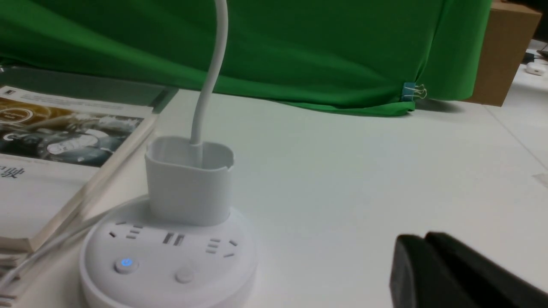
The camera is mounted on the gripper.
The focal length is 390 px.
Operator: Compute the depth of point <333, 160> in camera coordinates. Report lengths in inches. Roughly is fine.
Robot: Around 20 in.
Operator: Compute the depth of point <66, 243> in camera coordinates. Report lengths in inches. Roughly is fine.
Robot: Around 13 in.
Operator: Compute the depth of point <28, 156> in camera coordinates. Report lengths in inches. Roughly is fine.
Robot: Around 15 in.
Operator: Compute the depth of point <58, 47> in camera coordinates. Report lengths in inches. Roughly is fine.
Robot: Around 24 in.
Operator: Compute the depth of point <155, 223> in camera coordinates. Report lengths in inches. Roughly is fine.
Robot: Around 12 in.
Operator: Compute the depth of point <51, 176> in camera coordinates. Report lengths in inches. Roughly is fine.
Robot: Around 14 in.
